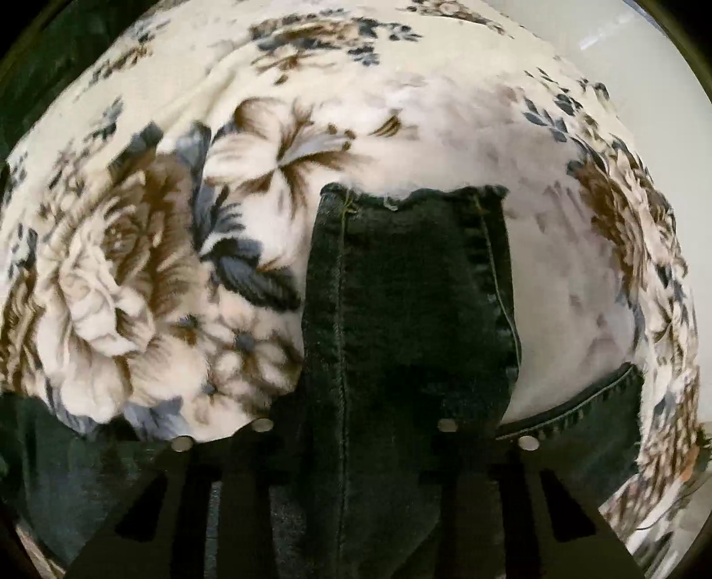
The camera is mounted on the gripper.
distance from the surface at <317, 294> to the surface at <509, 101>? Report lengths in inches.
10
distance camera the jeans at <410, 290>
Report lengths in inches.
5
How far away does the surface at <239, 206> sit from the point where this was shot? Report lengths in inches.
6
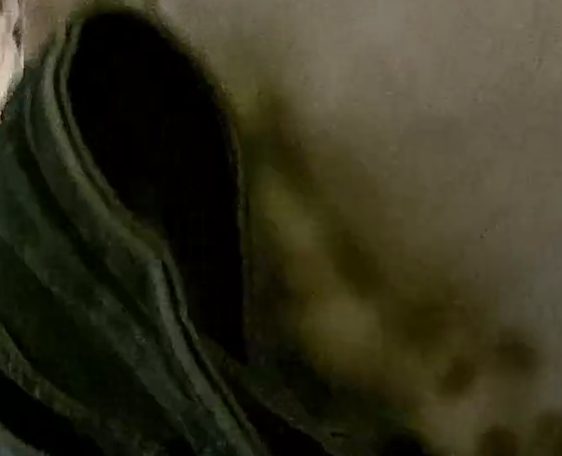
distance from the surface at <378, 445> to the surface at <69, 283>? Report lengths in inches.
3
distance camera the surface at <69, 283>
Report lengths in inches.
4
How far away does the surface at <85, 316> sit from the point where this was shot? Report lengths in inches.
4
